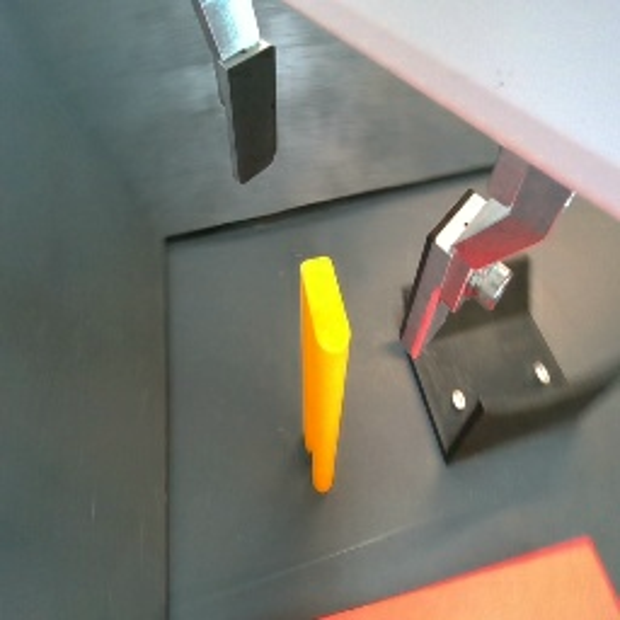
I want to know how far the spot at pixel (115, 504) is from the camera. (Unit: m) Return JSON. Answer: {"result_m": 0.240}
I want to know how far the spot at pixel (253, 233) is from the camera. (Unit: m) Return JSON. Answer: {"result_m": 0.395}
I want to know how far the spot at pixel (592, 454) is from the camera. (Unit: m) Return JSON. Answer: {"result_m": 0.291}
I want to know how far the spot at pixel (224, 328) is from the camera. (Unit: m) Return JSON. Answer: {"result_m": 0.343}
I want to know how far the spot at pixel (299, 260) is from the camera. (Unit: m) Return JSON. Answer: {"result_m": 0.379}
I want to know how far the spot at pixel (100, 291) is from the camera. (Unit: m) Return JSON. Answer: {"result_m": 0.297}
